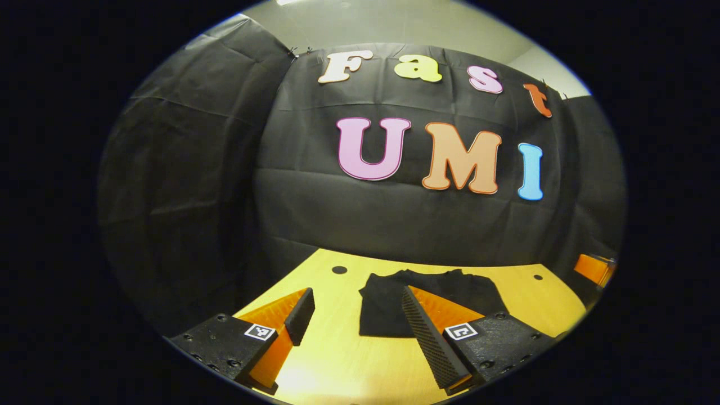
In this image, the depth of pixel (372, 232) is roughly 71.0 cm.
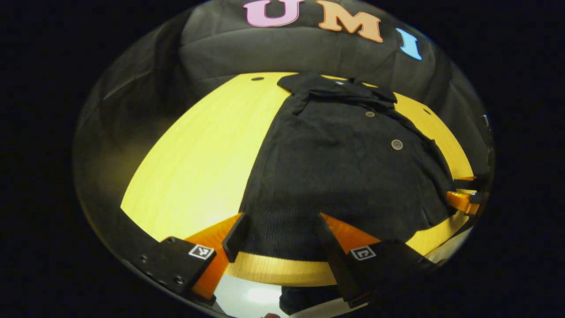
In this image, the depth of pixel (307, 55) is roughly 48.7 cm.
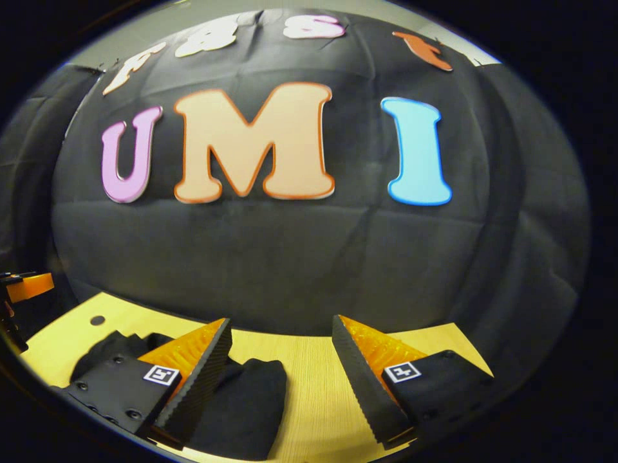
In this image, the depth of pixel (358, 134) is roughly 41.0 cm.
